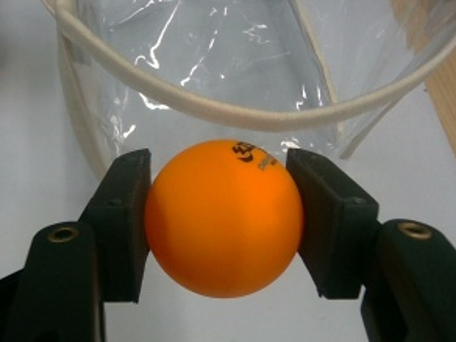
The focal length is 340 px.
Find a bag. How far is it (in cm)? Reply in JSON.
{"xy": [278, 72], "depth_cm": 35.3}
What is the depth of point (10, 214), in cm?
31.4
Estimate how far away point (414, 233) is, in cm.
7.1
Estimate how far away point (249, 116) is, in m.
0.106
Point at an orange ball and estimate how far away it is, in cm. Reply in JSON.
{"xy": [224, 210], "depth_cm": 8.2}
